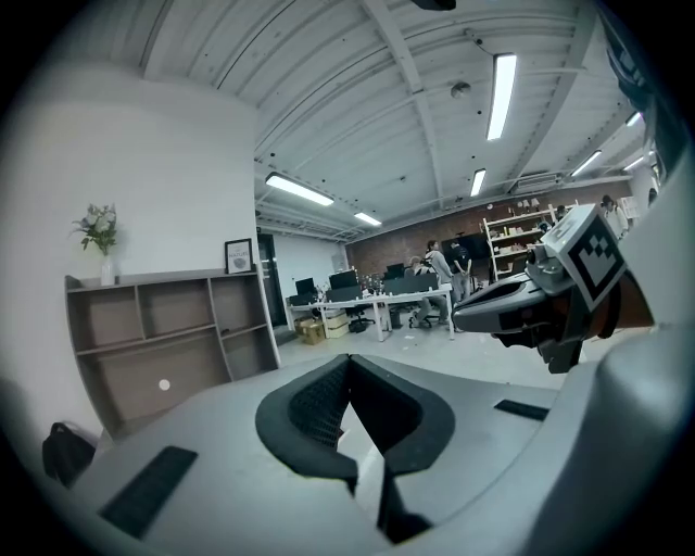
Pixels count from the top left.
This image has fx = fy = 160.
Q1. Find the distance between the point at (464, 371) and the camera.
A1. 4.4 ft or so.

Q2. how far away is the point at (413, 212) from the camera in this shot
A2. About 14.8 ft.

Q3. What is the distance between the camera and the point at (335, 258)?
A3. 19.1 ft or so.

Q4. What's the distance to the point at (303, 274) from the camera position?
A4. Approximately 15.6 ft.

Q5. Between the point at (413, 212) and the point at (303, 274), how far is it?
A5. The distance is about 12.3 ft.

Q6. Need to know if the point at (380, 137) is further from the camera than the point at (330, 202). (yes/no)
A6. no

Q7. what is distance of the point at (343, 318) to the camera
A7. About 11.8 ft.

